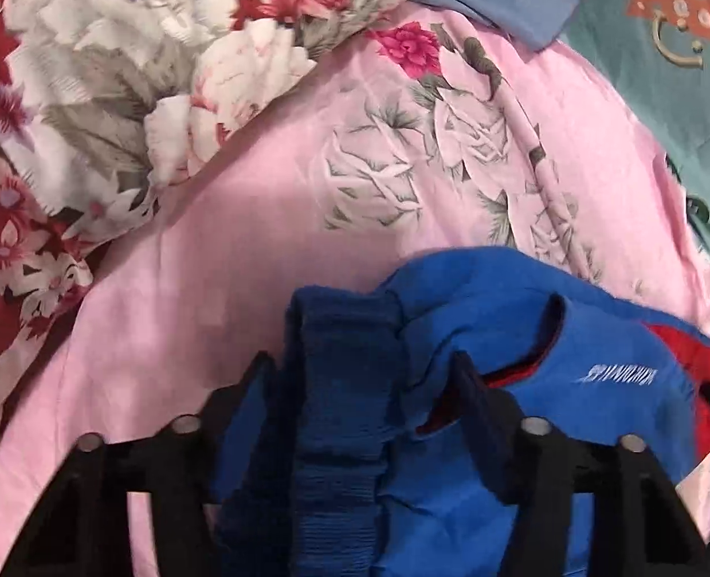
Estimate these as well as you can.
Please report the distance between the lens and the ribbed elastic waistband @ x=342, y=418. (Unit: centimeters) 9.8 cm
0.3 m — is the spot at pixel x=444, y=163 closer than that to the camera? yes
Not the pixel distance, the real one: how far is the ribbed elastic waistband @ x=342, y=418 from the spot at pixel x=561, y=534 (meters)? 0.068 m
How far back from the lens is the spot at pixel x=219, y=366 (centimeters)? 11.8 cm
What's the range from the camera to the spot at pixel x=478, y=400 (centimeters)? 9.0 cm
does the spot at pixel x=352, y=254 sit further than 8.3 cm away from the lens yes
